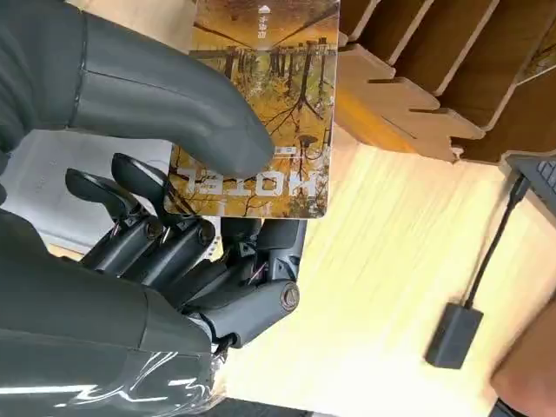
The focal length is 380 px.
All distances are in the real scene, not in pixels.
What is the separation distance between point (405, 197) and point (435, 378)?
0.228m

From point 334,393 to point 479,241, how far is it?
0.703 feet

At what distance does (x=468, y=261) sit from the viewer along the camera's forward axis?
394 mm

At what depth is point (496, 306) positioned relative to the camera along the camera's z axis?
1.435ft

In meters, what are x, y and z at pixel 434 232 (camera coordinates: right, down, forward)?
(0.146, 0.022, 0.355)

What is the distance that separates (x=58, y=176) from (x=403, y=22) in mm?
192

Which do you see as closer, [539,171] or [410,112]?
[410,112]

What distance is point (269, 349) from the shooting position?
0.288m

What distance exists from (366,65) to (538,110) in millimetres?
91

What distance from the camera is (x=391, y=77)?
0.166 meters

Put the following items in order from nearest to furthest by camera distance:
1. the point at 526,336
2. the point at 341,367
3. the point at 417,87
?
the point at 417,87 → the point at 341,367 → the point at 526,336

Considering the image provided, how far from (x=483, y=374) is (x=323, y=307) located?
0.947 feet

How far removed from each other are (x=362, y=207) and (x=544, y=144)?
0.138 meters

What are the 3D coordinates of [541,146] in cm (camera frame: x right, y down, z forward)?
(12.2, -2.9, 17.7)

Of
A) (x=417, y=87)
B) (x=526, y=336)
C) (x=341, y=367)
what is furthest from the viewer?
(x=526, y=336)

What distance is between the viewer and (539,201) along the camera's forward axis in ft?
1.425

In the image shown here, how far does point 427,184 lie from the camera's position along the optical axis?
1.093ft

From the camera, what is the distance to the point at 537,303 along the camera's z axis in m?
0.481

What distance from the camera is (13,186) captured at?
195 millimetres

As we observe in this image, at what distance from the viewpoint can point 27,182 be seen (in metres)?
0.198

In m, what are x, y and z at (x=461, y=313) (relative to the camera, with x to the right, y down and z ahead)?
(0.187, 0.107, 0.387)

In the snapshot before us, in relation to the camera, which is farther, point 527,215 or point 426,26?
point 527,215

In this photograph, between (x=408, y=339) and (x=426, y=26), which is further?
(x=408, y=339)
